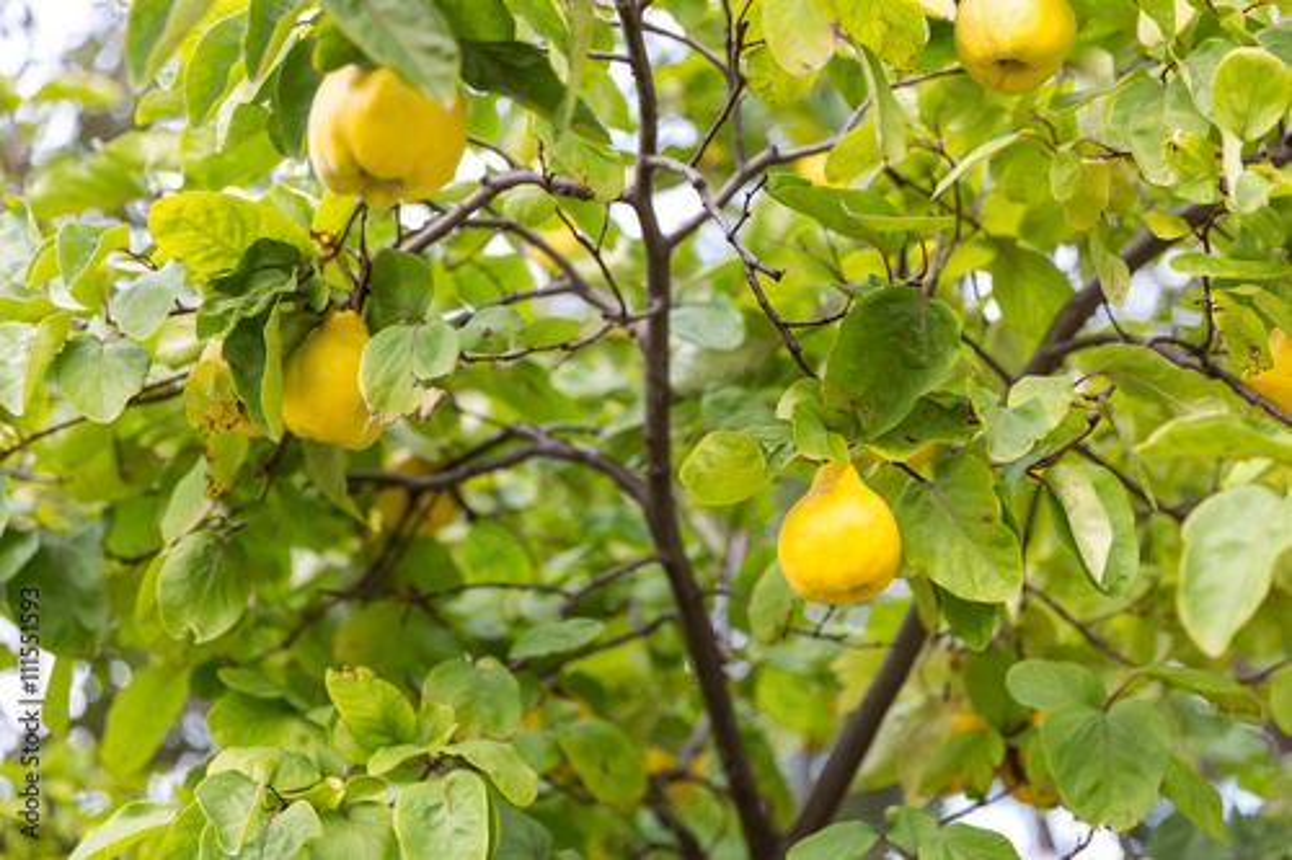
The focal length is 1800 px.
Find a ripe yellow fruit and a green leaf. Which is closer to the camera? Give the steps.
Ripe yellow fruit: pixel (383, 138), depth: about 86.5 cm
Green leaf: pixel (220, 231), depth: about 101.8 cm
Depths: 86.5 < 101.8
Answer: ripe yellow fruit
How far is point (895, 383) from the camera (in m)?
0.997
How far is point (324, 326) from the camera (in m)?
1.039
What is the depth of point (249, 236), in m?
1.025
